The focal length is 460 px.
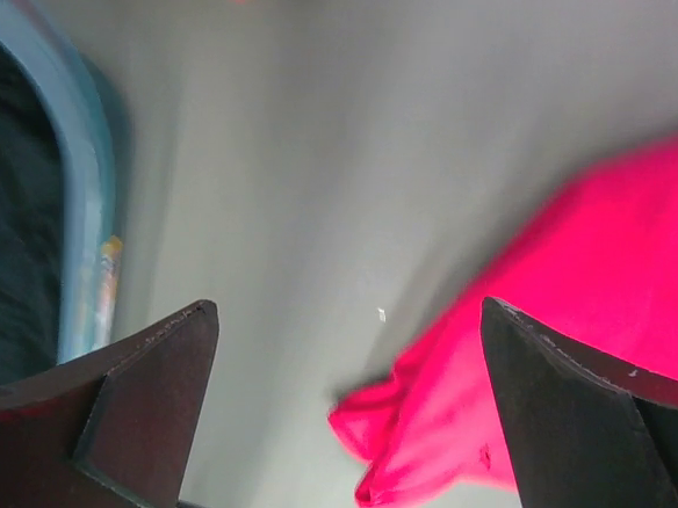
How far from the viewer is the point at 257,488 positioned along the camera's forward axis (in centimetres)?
36.4

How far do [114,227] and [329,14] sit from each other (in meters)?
0.181

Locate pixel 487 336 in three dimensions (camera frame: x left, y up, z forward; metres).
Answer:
(-0.046, -0.026, 0.141)

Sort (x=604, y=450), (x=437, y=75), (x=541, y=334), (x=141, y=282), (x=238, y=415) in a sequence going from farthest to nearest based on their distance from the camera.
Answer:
1. (x=238, y=415)
2. (x=141, y=282)
3. (x=437, y=75)
4. (x=541, y=334)
5. (x=604, y=450)

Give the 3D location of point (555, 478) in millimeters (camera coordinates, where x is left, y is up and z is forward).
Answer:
(-45, -47, 94)

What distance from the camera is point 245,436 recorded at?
1.127 ft

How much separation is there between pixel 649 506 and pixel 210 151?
0.248 meters

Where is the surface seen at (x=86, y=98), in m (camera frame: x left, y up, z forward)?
(0.101, 0.063, 0.180)

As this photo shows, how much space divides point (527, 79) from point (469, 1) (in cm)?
4.9

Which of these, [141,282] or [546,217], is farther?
[141,282]

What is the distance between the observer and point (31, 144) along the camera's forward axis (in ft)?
0.691

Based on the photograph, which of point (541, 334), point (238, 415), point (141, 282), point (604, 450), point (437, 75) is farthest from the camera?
point (238, 415)

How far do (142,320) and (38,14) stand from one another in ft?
0.639

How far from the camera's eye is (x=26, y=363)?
0.301 m

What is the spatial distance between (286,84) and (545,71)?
135mm

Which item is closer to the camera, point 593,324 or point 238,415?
point 593,324

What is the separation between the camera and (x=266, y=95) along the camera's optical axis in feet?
0.810

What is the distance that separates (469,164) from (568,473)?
189 mm

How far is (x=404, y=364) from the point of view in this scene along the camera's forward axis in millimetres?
298

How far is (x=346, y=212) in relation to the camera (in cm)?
26.8

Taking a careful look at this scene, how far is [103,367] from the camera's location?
9.0cm

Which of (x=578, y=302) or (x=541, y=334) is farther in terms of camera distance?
(x=578, y=302)

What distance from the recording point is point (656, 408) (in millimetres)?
63
